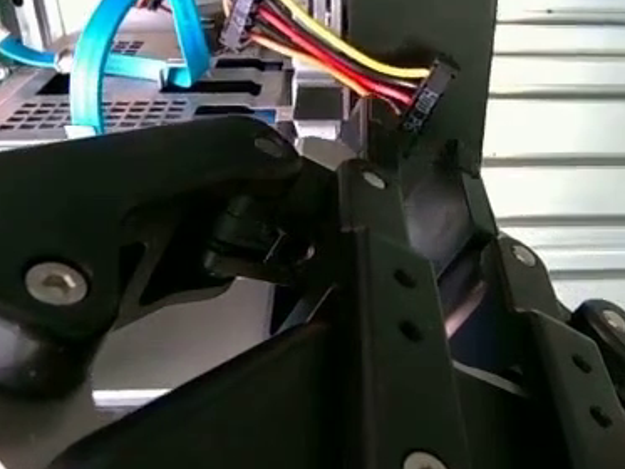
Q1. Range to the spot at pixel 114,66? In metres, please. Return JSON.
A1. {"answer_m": 0.255}

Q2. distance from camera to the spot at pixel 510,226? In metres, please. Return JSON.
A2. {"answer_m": 0.387}

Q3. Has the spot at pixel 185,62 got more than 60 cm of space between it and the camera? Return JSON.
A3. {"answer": false}

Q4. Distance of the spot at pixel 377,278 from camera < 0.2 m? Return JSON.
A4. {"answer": true}

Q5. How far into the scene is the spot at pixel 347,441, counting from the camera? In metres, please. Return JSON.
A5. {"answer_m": 0.071}

